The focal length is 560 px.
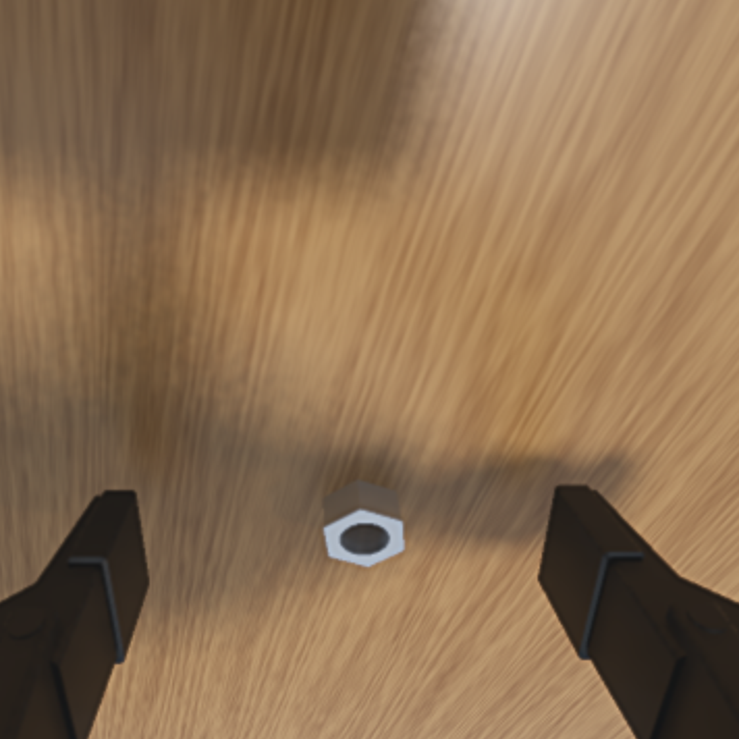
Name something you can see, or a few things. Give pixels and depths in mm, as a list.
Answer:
- nut (362, 538): 125 mm

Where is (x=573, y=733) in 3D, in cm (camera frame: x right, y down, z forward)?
(6.5, 12.0, 19.7)

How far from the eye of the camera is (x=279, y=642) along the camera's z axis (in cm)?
15.5

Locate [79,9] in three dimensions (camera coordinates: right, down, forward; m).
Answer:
(-0.038, -0.047, 0.066)

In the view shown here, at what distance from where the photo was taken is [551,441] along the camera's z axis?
4.67 inches

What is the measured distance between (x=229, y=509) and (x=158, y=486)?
17 millimetres

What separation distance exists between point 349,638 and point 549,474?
7.5cm

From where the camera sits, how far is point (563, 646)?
0.541 feet

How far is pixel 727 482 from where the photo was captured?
130mm

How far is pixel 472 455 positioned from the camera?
11.9cm

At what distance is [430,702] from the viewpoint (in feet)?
0.590

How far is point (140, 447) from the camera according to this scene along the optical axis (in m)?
0.110

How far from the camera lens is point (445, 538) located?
134 mm
